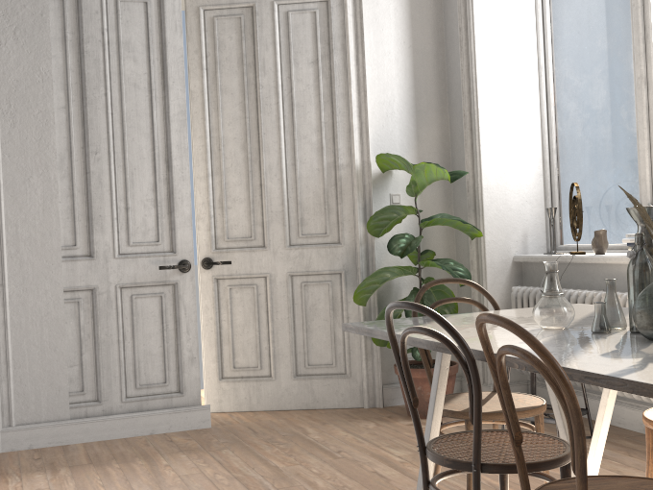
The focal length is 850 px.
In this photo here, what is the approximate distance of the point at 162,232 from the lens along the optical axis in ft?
16.8

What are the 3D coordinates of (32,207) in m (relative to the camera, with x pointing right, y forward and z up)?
(-1.69, 4.78, 0.22)

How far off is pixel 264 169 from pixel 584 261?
2.05m

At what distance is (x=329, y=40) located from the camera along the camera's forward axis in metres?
5.56

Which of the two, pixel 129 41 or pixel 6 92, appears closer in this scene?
pixel 6 92

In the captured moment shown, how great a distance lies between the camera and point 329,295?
5.56 m

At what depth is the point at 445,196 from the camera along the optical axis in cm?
578

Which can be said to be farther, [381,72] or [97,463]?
[381,72]

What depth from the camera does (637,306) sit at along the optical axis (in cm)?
245

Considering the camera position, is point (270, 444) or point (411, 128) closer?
point (270, 444)

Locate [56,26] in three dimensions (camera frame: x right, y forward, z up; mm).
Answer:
(-1579, 4884, 1277)

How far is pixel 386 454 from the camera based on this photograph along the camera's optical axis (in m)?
4.35

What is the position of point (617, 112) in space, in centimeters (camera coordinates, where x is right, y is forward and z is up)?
(168, 504, 76)

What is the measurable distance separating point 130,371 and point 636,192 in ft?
10.2

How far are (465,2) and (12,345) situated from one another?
3.50 meters

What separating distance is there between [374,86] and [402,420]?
2136 mm

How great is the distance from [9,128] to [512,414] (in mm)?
3595

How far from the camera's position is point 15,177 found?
15.6 feet

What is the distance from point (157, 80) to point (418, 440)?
3.19m

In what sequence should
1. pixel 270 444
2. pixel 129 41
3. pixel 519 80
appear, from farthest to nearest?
1. pixel 519 80
2. pixel 129 41
3. pixel 270 444

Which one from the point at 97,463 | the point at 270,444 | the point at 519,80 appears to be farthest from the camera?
the point at 519,80

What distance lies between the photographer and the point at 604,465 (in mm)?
4028

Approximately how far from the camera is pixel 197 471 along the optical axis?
13.6 feet
